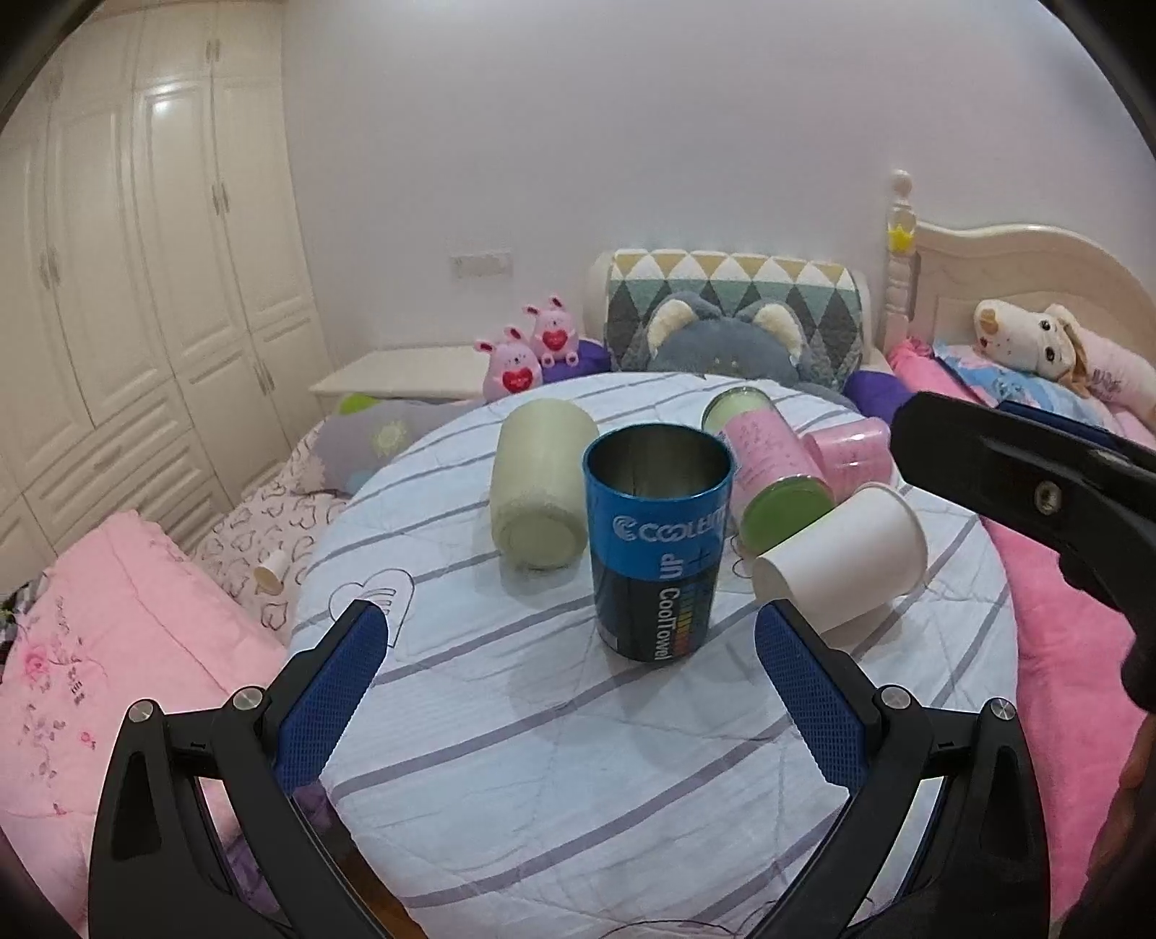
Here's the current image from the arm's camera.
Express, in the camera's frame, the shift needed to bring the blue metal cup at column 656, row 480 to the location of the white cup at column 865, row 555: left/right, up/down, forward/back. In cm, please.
10.5 cm right, then 3.8 cm down, then 4.3 cm back.
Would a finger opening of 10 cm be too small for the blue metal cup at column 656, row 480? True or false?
False.
